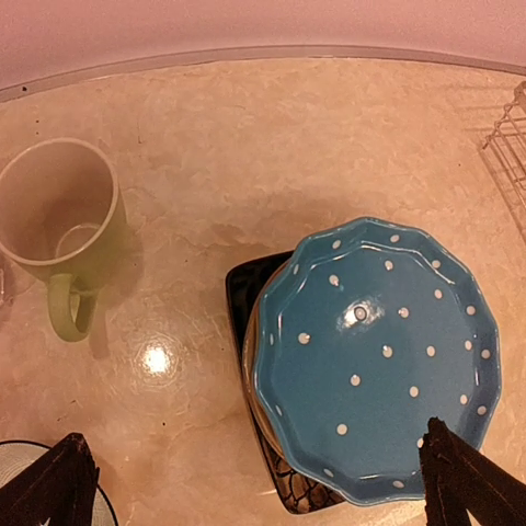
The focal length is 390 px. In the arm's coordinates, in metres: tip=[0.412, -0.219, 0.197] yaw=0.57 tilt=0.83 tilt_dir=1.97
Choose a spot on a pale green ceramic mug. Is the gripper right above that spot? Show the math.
Pale green ceramic mug: pixel (56, 203)
Where the gripper would land: (209, 421)
Offset right in the image ≈ -0.118 m
Offset up in the image ≈ 0.147 m
Image right, in the arm's axes = (cos(yaw), sin(yaw)) = (cos(0.57), sin(0.57)) = (0.842, 0.540)
Image up, in the arm's axes = (-sin(yaw), cos(yaw)) = (-0.540, 0.842)
Move = offset right × image right + offset up × image up = -0.118 × (0.842, 0.540) + 0.147 × (-0.540, 0.842) = (-0.179, 0.060) m
Goal = tip + move = (0.412, -0.219) + (-0.179, 0.060) = (0.233, -0.159) m
Length of the move = √((-0.179)² + 0.060²) = 0.189 m
Lined up (within 0.02 m)? 0.189 ≥ 0.02, so no
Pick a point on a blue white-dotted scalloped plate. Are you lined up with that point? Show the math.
Blue white-dotted scalloped plate: pixel (377, 344)
Where the gripper would land: (209, 421)
Offset right in the image ≈ 0.110 m
Offset up in the image ≈ 0.049 m
Image right, in the arm's axes = (cos(yaw), sin(yaw)) = (cos(0.57), sin(0.57)) = (0.842, 0.540)
Image up, in the arm's axes = (-sin(yaw), cos(yaw)) = (-0.540, 0.842)
Move = offset right × image right + offset up × image up = 0.110 × (0.842, 0.540) + 0.049 × (-0.540, 0.842) = (0.066, 0.101) m
Goal = tip + move = (0.412, -0.219) + (0.066, 0.101) = (0.478, -0.118) m
Length of the move = √(0.066² + 0.101²) = 0.121 m
Lined up (within 0.02 m)? 0.121 ≥ 0.02, so no
